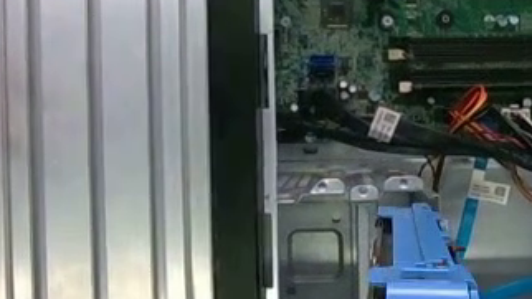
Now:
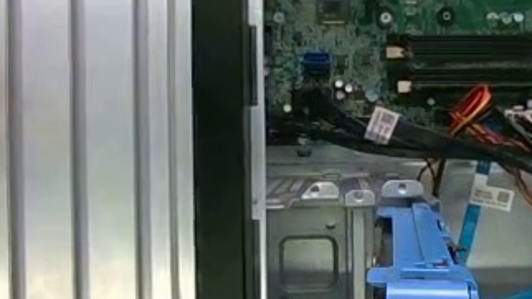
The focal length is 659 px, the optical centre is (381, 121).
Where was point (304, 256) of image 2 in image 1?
[312, 249]
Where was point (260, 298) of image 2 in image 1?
[272, 286]
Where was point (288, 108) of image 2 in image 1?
[295, 107]
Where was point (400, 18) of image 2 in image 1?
[401, 22]
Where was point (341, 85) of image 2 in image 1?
[345, 85]
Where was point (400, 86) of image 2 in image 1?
[401, 86]
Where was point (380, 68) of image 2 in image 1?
[383, 69]
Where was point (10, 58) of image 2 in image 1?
[30, 62]
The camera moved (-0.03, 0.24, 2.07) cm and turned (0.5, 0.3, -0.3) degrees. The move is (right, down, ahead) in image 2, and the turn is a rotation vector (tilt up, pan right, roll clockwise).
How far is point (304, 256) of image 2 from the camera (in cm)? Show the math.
Same point in image 1: (312, 249)
Lens distortion: small
Without the rotation = (312, 249) rotated by (-0.5, -0.3, 0.3) degrees = (308, 255)
Disparity in x = 308 - 304 = 4 px, too small to triangulate
Depth ≈ 42.1 cm
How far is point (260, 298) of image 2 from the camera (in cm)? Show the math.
Same point in image 1: (272, 286)
Lens distortion: small
Without the rotation = (272, 286) rotated by (-0.5, -0.3, 0.3) degrees = (267, 292)
Disparity in x = 267 - 260 = 7 px, too small to triangulate
Depth ≈ 25.7 cm
